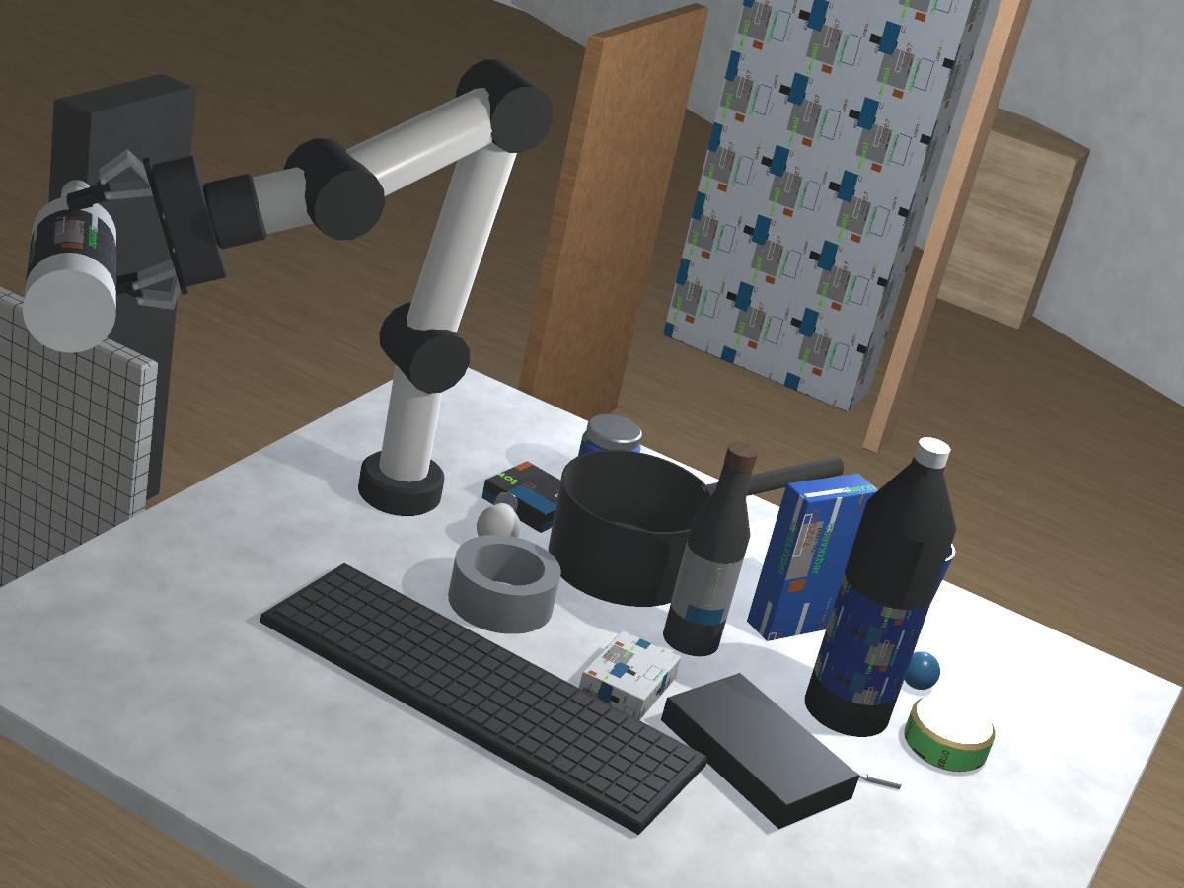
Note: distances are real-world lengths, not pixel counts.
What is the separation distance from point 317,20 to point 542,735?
4.985 m

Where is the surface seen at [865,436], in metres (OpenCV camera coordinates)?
(0.651, -0.018, 4.184)

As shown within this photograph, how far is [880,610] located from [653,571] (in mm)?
275

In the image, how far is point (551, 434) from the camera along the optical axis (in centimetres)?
216.8

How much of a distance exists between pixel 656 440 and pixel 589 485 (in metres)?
1.993

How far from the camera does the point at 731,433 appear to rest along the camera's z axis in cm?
406.0

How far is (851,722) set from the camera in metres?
1.739

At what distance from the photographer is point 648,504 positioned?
1.994 m

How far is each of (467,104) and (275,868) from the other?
752 millimetres

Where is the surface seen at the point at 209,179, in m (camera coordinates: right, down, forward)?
(-1.033, -0.716, 4.759)

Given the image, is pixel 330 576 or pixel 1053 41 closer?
pixel 330 576

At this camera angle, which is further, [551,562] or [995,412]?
[995,412]

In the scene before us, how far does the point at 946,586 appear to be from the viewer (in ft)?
6.684

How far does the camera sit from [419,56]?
6.064 meters

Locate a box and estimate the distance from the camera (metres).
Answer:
(760, 750), 1.649 metres

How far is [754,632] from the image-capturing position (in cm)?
187.4

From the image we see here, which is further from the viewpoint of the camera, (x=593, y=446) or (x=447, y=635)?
(x=593, y=446)

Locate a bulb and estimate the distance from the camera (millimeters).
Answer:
[500,517], 1891 millimeters

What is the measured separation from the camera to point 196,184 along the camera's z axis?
1596 mm
